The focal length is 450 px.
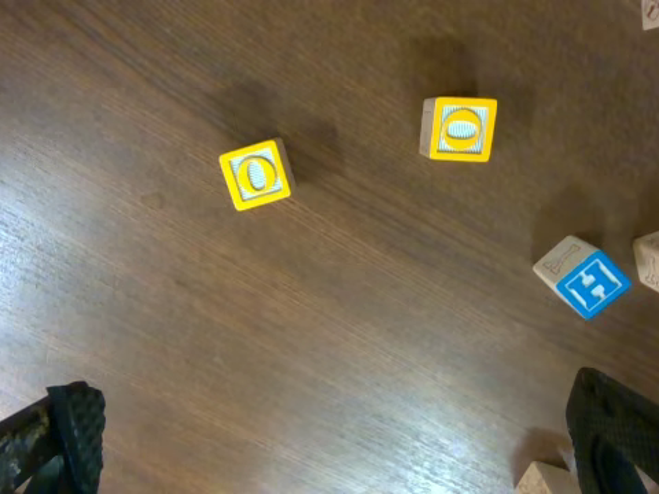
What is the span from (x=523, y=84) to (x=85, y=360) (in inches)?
12.66

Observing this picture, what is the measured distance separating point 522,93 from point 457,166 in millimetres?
51

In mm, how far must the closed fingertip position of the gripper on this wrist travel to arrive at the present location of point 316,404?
220

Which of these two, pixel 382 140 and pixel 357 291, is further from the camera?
pixel 357 291

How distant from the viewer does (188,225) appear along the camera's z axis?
10.60 inches

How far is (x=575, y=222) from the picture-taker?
0.26m

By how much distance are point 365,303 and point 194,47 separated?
179 mm

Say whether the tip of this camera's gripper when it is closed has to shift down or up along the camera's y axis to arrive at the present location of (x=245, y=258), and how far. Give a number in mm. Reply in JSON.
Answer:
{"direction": "up", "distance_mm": 27}

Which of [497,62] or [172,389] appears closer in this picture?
[497,62]

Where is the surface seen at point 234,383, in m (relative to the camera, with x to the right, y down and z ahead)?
(-0.065, 0.092, 0.299)

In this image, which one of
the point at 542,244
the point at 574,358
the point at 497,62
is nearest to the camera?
the point at 497,62

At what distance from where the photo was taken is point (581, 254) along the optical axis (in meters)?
0.24

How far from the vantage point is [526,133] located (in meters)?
0.25

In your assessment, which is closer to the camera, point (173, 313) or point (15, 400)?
point (173, 313)

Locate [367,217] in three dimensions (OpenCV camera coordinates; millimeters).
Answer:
(22, -18, 266)

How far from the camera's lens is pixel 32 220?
270mm

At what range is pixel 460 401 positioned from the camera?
0.30m

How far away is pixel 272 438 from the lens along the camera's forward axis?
311 mm

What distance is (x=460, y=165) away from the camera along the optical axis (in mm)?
256

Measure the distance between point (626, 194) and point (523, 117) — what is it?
0.254 ft

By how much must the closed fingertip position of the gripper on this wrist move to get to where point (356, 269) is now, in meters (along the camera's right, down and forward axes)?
(0.019, -0.020, 0.180)

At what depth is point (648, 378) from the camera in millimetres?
292

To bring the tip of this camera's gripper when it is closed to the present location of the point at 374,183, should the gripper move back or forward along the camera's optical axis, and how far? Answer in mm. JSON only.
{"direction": "forward", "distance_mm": 165}

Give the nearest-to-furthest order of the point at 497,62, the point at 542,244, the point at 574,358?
the point at 497,62
the point at 542,244
the point at 574,358

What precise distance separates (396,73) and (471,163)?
66mm

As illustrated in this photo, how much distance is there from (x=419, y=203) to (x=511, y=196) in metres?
0.05

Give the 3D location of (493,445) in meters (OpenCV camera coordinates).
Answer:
(0.114, 0.138, 0.309)
